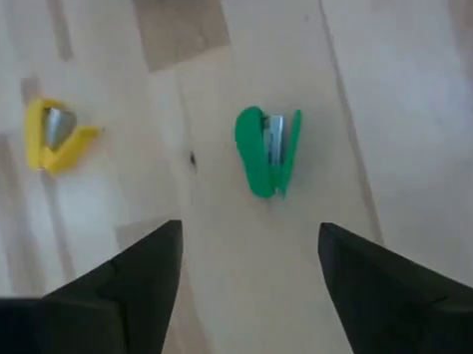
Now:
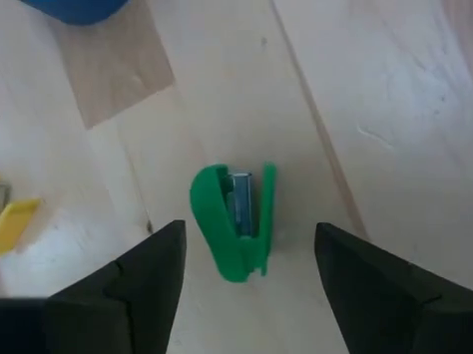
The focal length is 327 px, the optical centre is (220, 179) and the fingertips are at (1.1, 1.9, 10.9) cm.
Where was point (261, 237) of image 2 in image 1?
[286, 167]
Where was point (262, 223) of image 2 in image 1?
[288, 156]
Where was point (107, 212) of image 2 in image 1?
[157, 143]
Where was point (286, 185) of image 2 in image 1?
[309, 129]
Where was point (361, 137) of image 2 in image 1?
[375, 98]
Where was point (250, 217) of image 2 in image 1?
[279, 150]
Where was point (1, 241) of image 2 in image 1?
[65, 159]
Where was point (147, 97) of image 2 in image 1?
[206, 53]
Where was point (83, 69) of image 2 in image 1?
[153, 26]
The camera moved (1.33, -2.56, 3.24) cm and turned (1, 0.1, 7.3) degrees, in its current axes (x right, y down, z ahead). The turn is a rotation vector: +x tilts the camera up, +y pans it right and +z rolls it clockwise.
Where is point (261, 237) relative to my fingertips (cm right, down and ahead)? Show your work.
In image 1: (286, 167)
Lens distortion: small
With the camera's turn undone = (286, 167) rotated by (-1, -0.1, -7.3) degrees = (284, 164)
Disparity in y = 164 - 237 = -73 px
Pixels from centre = 164 - 179 = -15 px
Depth = (focal length * move down - pixels from centre * move ahead) / disparity = (327 * (-2.56) - (-15) * 3.24) / (-73) = (-837.12 - (-48.6)) / (-73) = -788.52 / (-73) = 10.8 cm
Right of the camera = (x - centre x) * depth / focal length = (261 - 220) * 10.8 / 327 = 1.4 cm
Down from the camera = (y - centre y) * depth / focal length = (237 - 179) * 10.8 / 327 = 1.9 cm
Offset = (right, down, depth) - fingertips = (1.4, 1.9, 10.8) - (1.1, 1.9, 10.9) = (0.3, 0.0, -0.1) cm
Between the fingers? yes
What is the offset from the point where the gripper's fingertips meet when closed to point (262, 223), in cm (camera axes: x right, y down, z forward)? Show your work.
In image 1: (288, 156)
Lens distortion: small
With the camera's turn undone = (288, 156) rotated by (-1, -0.1, -7.3) degrees = (284, 153)
Disparity in y = 153 - 223 = -70 px
Pixels from centre = 153 - 179 = -26 px
Depth = (focal length * move down - pixels from centre * move ahead) / disparity = (327 * (-2.56) - (-26) * 3.24) / (-70) = (-837.12 - (-84.24)) / (-70) = -752.88 / (-70) = 10.8 cm
Right of the camera = (x - centre x) * depth / focal length = (262 - 220) * 10.8 / 327 = 1.4 cm
Down from the camera = (y - centre y) * depth / focal length = (223 - 179) * 10.8 / 327 = 1.5 cm
Offset = (right, down, depth) - fingertips = (1.4, 1.5, 10.8) - (1.1, 1.9, 10.9) = (0.3, -0.4, -0.1) cm
Between the fingers? yes
